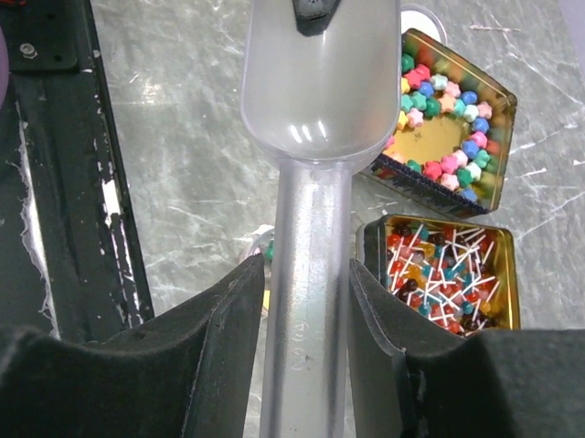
The camera is separated from pixel (5, 249) by 320 mm.
Between pixel (476, 22) and pixel (218, 31), the object deeper in the scene is pixel (476, 22).
Between pixel (218, 31) and pixel (462, 78), the distance is 302 mm.
Along the camera's viewing axis, pixel (337, 183) is 153 mm out.
The distance between the lens and pixel (462, 78) is 487 mm.
The z-distance from the camera to pixel (418, 227) is 442 mm.
In camera coordinates, pixel (484, 177) has a depth of 478 mm.
